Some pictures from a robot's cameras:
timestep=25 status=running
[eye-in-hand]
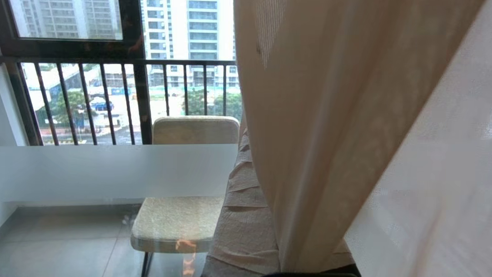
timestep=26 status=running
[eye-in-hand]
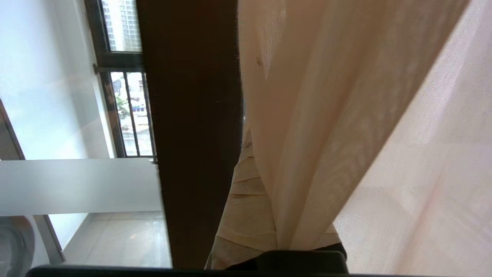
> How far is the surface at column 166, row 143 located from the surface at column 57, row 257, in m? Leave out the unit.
1.58
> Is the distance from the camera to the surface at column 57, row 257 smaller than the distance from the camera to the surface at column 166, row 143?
No
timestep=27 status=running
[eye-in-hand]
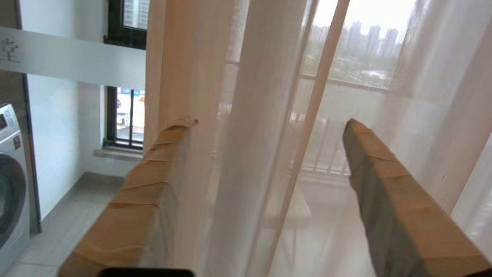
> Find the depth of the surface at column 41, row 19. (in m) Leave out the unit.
1.34
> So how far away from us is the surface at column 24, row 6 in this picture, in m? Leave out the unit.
1.22
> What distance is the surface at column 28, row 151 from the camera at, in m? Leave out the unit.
1.36
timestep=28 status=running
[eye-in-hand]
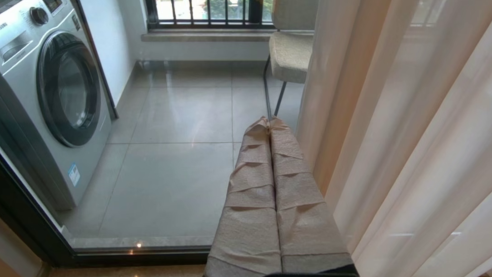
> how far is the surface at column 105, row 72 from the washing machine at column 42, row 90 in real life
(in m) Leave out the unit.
0.55
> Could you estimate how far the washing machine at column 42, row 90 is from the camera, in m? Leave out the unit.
0.98
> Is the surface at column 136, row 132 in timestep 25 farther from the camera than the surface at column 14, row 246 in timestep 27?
Yes
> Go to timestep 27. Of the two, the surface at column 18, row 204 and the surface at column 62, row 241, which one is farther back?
surface at column 62, row 241
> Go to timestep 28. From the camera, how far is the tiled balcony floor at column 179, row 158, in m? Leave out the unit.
1.48
